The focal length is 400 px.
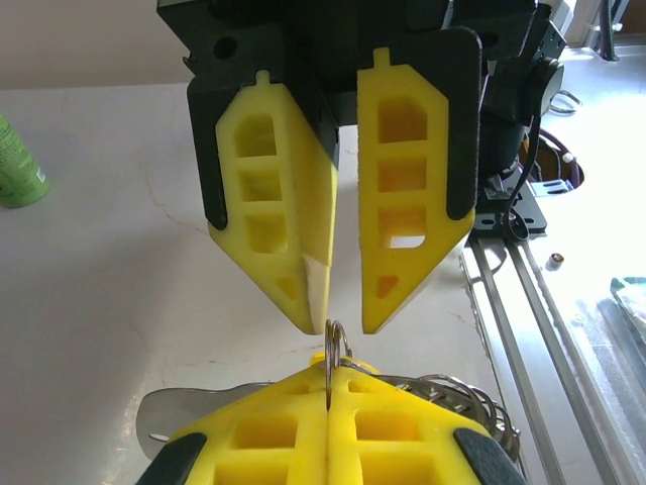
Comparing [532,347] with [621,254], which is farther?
[621,254]

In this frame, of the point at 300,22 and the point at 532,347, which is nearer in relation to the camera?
the point at 300,22

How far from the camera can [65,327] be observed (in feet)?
0.995

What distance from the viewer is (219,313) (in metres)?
0.306

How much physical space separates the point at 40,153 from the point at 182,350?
1.156 feet

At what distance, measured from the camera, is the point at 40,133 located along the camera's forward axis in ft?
1.646

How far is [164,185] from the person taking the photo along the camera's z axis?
41.8 cm

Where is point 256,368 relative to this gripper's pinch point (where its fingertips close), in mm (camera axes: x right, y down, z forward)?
(-48, 53, 181)

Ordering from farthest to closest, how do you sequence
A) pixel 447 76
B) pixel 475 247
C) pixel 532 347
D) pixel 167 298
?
pixel 475 247, pixel 167 298, pixel 532 347, pixel 447 76

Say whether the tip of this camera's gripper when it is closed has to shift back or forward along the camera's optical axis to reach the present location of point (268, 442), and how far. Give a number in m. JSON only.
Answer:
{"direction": "back", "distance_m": 0.020}

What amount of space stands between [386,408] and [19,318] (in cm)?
34.9

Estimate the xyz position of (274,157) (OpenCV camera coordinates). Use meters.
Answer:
(-0.012, -0.020, 0.094)

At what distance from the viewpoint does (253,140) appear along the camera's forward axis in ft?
0.326

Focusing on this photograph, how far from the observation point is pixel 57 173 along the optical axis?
0.442 metres

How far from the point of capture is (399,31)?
0.084 meters

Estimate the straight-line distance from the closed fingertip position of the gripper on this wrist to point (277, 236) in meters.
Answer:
0.040

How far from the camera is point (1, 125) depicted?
361 mm

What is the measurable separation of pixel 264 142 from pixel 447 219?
1.90 inches

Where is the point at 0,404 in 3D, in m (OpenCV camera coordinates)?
(-0.217, 0.109, 0.265)

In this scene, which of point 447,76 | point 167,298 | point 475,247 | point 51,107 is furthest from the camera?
point 51,107

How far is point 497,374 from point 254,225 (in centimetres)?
23.1

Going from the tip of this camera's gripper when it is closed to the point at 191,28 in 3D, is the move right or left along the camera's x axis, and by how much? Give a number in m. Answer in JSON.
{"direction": "left", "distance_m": 0.035}

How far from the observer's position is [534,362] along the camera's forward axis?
269 millimetres

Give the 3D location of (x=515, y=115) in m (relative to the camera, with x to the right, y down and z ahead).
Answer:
(0.156, -0.103, 0.321)

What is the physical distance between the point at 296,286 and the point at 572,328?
0.267 m

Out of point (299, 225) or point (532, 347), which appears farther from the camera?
point (532, 347)

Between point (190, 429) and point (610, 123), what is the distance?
22.00 inches
